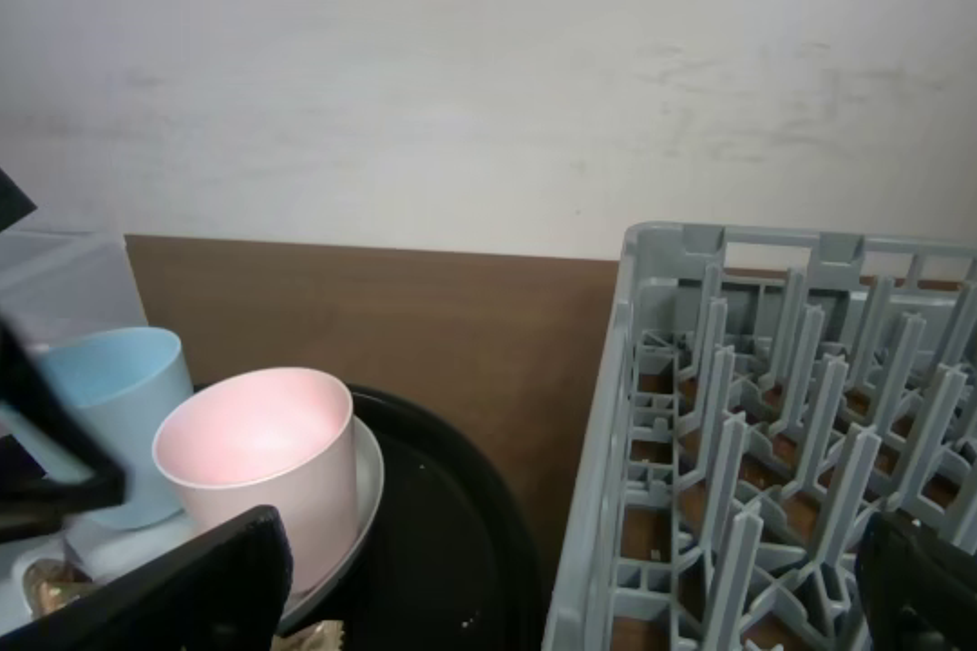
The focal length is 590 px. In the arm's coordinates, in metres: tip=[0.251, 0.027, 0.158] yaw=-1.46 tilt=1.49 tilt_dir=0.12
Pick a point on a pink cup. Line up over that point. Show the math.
Pink cup: at (254, 442)
Where the gripper would land: below the image
Error right in the image: about -0.149 m
Error up in the image: about 0.146 m
Image right, in the arm's axes = (cos(yaw), sin(yaw)) = (cos(-1.46), sin(-1.46)) = (0.111, -0.994)
Image up, in the arm's axes = (-sin(yaw), cos(yaw)) = (0.994, 0.111)
Move = error right * image right + error up * image up = -0.149 * (0.111, -0.994) + 0.146 * (0.994, 0.111) = (0.129, 0.164) m
Target = tip + move = (0.251, 0.027) + (0.129, 0.164) = (0.380, 0.191) m
Distance to move = sqrt(0.129^2 + 0.164^2) = 0.209 m
Lined up to begin with (within 0.02 m)? 0.209 >= 0.02, so no
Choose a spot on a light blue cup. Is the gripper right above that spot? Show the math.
Light blue cup: at (113, 371)
Where the gripper would land: below the image
Error right in the image: about -0.239 m
Error up in the image: about 0.187 m
Image right, in the arm's axes = (cos(yaw), sin(yaw)) = (cos(-1.46), sin(-1.46)) = (0.111, -0.994)
Image up, in the arm's axes = (-sin(yaw), cos(yaw)) = (0.994, 0.111)
Move = error right * image right + error up * image up = -0.239 * (0.111, -0.994) + 0.187 * (0.994, 0.111) = (0.159, 0.258) m
Target = tip + move = (0.251, 0.027) + (0.159, 0.258) = (0.410, 0.285) m
Distance to move = sqrt(0.159^2 + 0.258^2) = 0.303 m
Lined up (within 0.02 m)? 0.303 >= 0.02, so no
